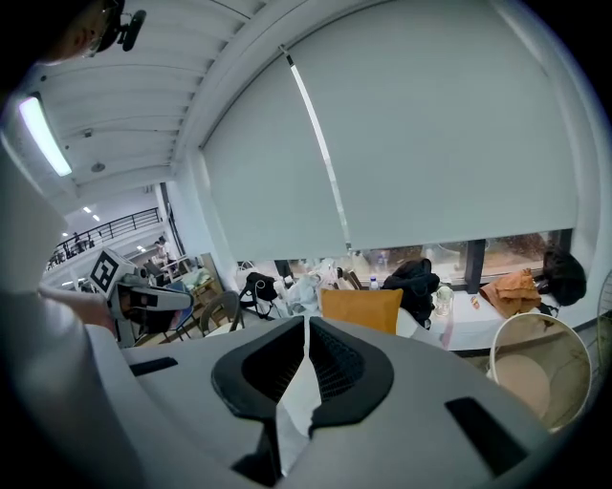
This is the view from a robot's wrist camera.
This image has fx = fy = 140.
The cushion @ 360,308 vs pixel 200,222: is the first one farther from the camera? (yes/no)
no
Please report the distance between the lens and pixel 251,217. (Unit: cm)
147 centimetres
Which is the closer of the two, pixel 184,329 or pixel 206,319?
pixel 206,319
